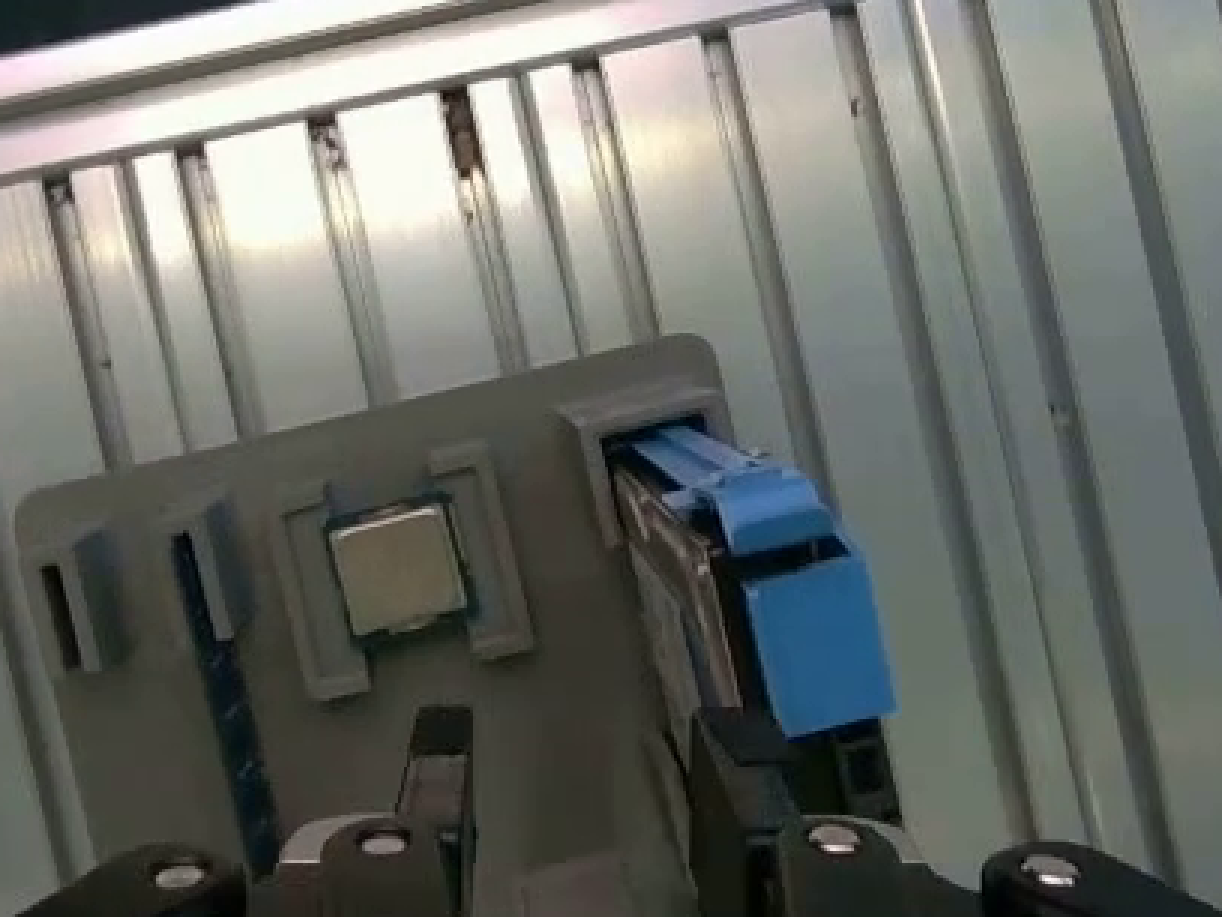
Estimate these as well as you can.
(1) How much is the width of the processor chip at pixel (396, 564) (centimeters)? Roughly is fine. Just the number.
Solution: 3
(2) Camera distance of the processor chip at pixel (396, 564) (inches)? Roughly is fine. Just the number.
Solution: 13
